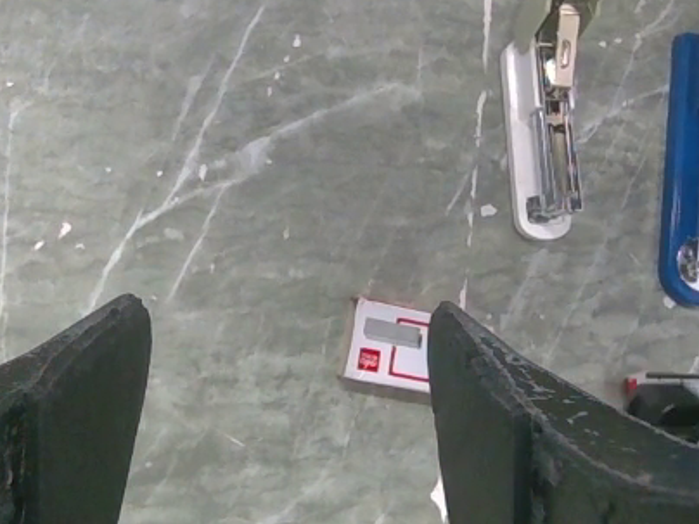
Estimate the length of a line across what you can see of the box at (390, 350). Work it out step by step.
Real span ≈ 3.6 cm
Opposite edges: (384, 385), (398, 307)
Span in pixels = √((398 − 384)² + (385 − 307)²) = 79 px
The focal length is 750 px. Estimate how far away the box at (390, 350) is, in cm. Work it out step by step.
Depth = focal length × real span / span in pixels = 750 × 3.6 / 79 = 34.2 cm
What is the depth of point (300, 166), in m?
0.364
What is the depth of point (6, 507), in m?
0.081
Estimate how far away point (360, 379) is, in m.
0.346
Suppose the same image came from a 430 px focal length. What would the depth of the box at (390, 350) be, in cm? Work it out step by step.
Depth = focal length × real span / span in pixels = 430 × 3.6 / 79 = 19.6 cm
